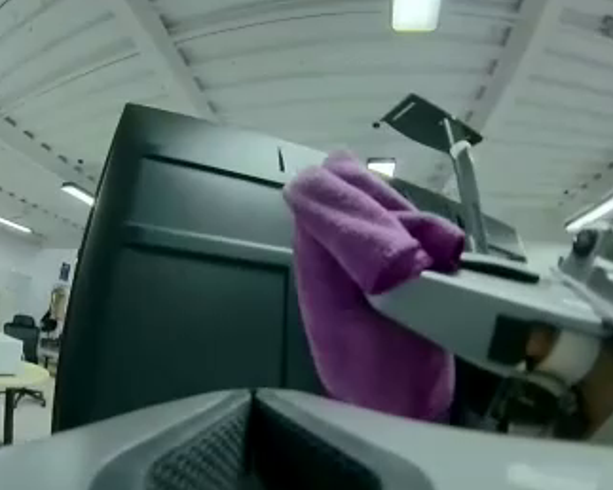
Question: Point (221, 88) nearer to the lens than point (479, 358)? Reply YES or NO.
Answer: NO.

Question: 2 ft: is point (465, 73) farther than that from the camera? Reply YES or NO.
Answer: YES.

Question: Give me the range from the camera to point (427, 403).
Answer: ~0.5 ft.

